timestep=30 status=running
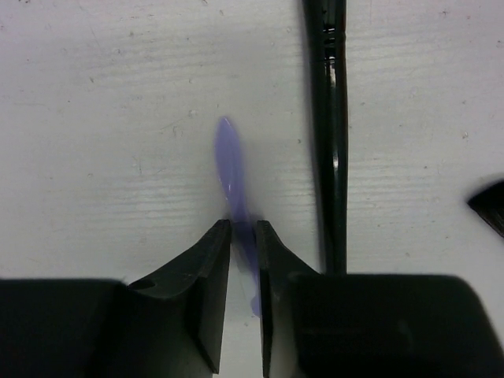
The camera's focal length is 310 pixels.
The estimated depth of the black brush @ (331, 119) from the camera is 12.4 cm.
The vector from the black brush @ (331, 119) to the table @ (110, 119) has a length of 9.2 cm.
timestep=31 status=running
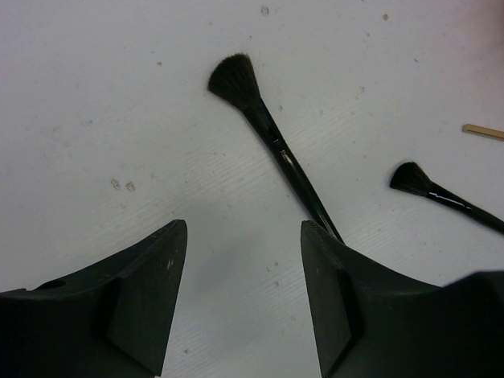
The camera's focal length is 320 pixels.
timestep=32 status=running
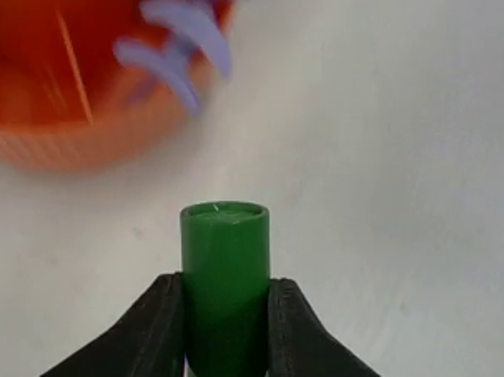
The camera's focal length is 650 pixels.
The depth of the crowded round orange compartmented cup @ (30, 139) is 23.0 cm.
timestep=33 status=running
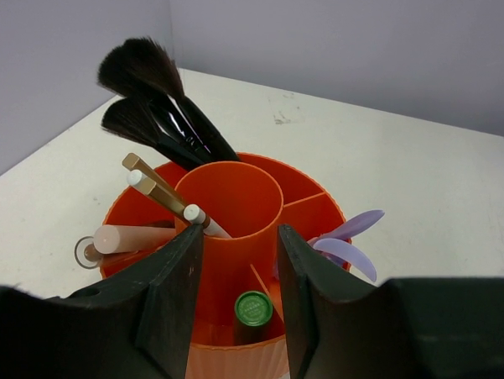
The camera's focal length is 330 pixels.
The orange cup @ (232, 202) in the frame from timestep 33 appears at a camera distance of 21.2 cm.
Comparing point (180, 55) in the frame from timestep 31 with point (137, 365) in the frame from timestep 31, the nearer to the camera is point (137, 365) in the frame from timestep 31.
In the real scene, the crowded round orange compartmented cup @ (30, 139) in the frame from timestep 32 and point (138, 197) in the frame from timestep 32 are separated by 9.4 cm, point to point.
